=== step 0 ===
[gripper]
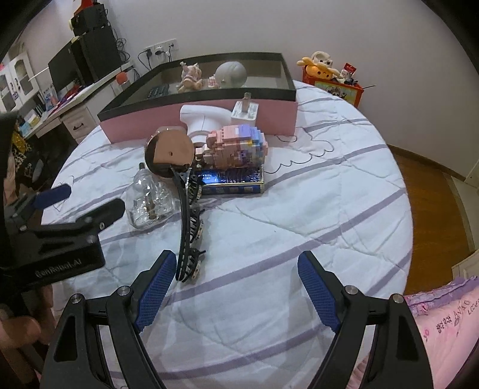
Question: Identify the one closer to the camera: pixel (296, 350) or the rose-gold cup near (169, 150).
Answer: Pixel (296, 350).

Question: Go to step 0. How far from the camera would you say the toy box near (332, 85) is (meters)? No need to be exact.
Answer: 0.71 m.

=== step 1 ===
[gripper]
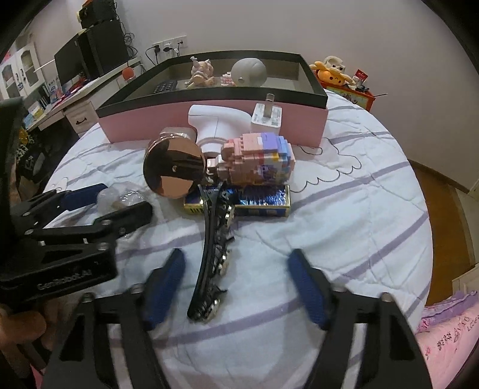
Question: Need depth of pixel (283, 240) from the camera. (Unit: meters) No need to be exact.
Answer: 0.12 m.

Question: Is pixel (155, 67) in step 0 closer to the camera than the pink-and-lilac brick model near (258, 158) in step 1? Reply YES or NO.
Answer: NO.

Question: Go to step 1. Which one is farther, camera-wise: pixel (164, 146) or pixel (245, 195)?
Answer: Pixel (245, 195).

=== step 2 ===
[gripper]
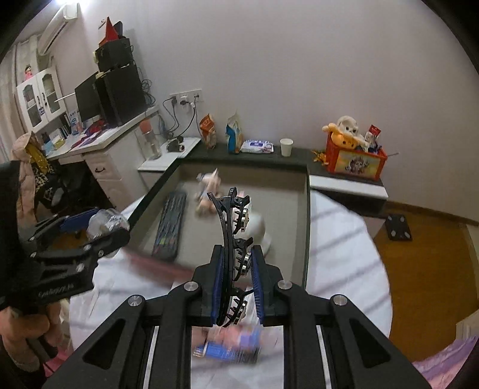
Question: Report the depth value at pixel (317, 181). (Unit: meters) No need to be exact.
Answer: 0.85 m.

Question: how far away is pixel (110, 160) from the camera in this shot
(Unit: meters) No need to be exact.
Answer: 0.84 m.

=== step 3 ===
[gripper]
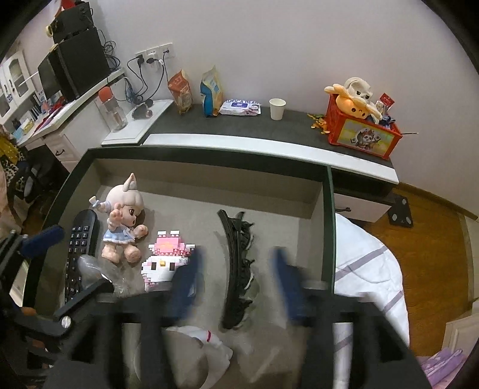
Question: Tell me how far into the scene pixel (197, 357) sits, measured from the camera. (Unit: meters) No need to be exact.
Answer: 0.07 m.

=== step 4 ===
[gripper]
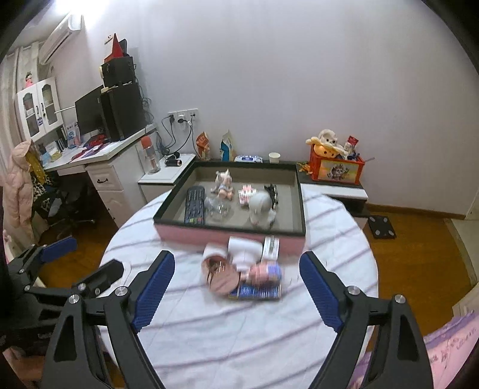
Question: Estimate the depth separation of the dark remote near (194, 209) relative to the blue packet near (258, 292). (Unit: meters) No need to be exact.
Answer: 0.15 m.

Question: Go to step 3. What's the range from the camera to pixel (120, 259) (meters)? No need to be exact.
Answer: 0.15 m.

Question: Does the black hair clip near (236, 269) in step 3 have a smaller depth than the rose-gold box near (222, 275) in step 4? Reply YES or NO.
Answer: YES.

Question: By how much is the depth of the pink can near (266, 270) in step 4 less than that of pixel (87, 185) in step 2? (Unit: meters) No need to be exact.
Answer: 1.08 m.

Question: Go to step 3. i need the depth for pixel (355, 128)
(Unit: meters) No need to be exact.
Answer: 0.58 m.

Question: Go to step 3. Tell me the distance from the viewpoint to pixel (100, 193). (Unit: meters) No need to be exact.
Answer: 0.21 m.

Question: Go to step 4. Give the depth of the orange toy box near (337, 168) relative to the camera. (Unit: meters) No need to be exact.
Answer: 0.96 m.

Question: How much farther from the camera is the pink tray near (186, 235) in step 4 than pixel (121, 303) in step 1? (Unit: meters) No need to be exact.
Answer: 0.27 m.

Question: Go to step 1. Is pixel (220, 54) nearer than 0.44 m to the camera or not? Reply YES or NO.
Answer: YES.

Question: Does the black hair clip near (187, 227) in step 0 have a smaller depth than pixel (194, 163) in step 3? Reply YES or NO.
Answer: YES.

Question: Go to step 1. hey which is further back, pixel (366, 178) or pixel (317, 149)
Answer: Pixel (317, 149).

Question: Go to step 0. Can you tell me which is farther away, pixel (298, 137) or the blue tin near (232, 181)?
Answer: Pixel (298, 137).

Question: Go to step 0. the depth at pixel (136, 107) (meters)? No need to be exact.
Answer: 0.19 m.

